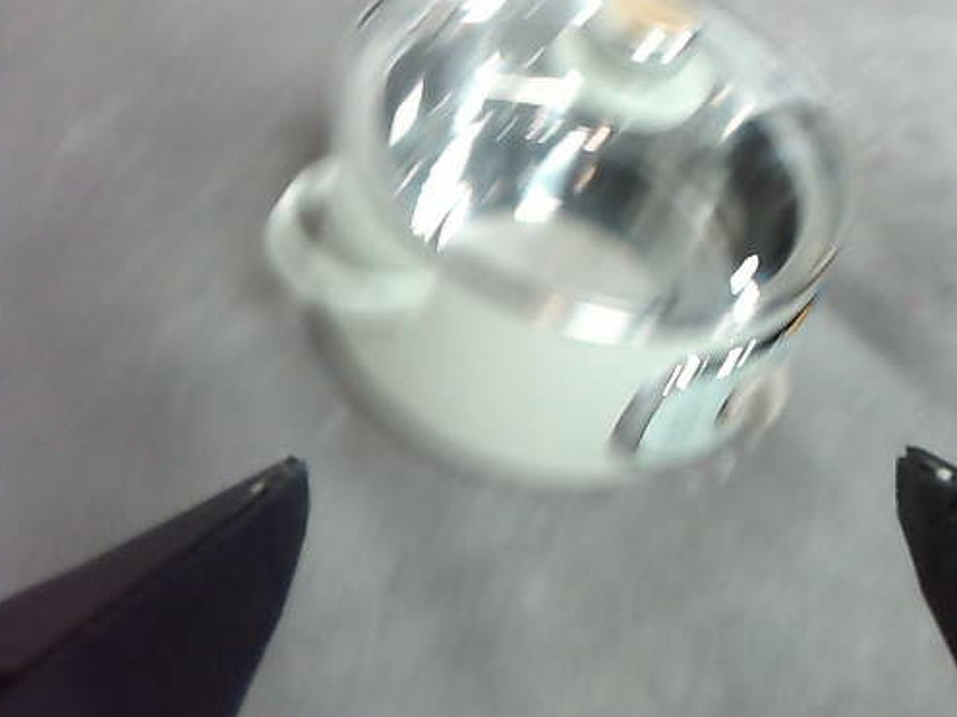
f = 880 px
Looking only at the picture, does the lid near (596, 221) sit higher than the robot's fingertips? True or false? True.
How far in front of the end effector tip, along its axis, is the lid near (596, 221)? Roughly 15.5 in.
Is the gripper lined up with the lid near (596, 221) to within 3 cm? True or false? False.
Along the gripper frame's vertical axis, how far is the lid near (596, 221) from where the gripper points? Down 2.6 in.
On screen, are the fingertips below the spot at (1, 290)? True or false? True.
